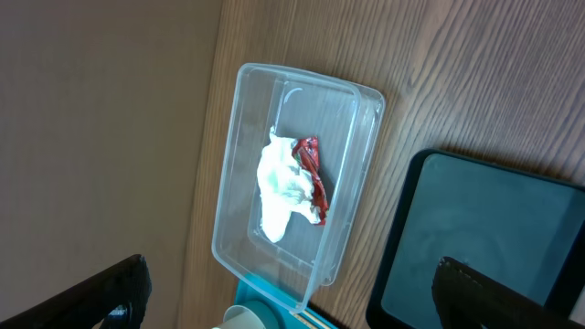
### How much do the fingers need to go left or right to get in line with the red wrapper? Tell me briefly.
Something like 0.022 m right.

### How far forward along the gripper's pointing direction does the red wrapper sit relative to the gripper's fingertips? Tell me briefly.
Roughly 0.361 m ahead of the tips.

